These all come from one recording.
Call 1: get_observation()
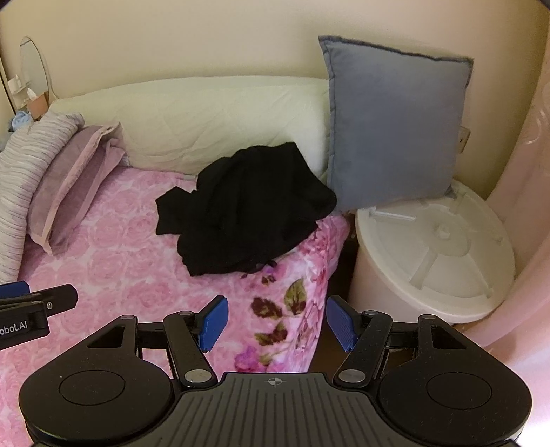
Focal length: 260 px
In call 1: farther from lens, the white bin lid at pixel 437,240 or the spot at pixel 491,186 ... The spot at pixel 491,186.
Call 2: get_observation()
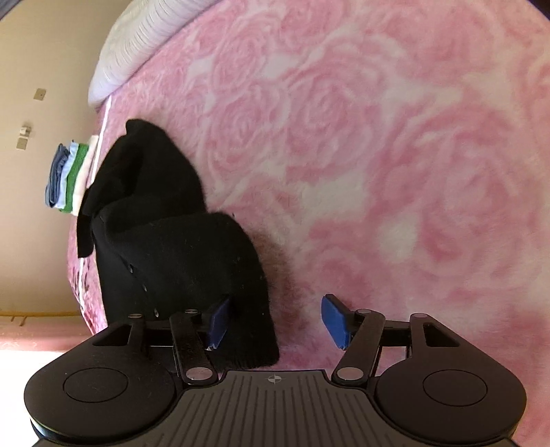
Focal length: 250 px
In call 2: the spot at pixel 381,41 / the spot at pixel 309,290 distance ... 7.8 inches.
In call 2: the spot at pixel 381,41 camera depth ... 5.6 inches.
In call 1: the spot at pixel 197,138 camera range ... 28.3 inches.
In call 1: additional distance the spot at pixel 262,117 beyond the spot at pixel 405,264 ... 3.4 inches.
